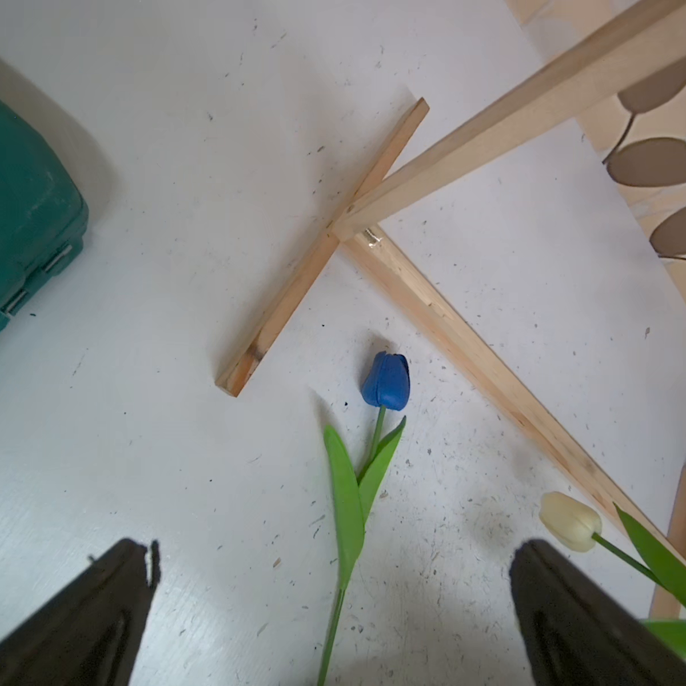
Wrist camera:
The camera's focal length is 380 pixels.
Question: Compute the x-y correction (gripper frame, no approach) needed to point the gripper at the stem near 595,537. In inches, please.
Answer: right by 9.4 in, down by 8.6 in

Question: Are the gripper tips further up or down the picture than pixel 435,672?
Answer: up

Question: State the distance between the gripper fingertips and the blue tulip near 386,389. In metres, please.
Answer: 0.188 m

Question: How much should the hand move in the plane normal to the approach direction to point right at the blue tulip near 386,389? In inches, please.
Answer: right by 1.5 in, down by 2.6 in

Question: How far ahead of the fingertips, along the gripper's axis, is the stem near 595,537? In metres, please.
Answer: 0.175 m

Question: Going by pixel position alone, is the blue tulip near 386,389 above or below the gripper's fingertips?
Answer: above

